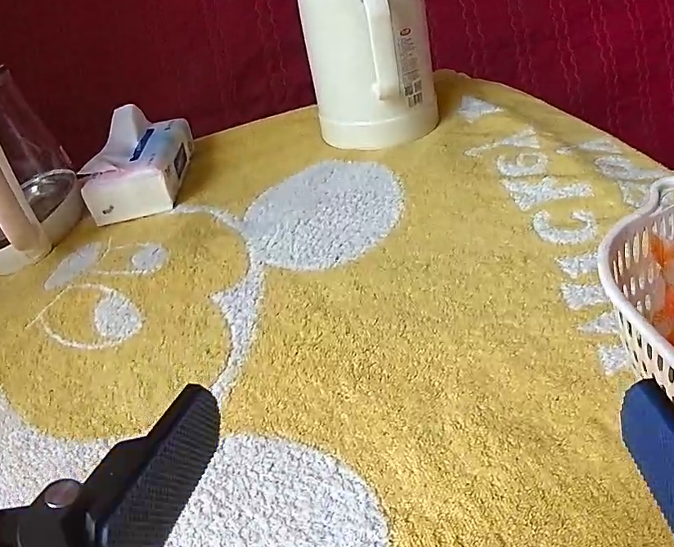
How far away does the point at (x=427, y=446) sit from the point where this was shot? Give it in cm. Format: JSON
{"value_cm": 22.2}
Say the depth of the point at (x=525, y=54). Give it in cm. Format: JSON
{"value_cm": 93.2}
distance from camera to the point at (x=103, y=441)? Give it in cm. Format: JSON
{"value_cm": 26.4}
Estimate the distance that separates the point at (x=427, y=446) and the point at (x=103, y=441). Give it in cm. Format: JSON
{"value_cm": 18.6}
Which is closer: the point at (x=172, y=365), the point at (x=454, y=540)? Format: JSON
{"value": "point at (x=454, y=540)"}
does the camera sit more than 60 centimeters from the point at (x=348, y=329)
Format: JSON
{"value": false}
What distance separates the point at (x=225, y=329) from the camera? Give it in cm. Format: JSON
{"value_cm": 31.9}
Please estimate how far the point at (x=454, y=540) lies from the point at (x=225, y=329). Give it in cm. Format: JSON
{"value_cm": 19.4}
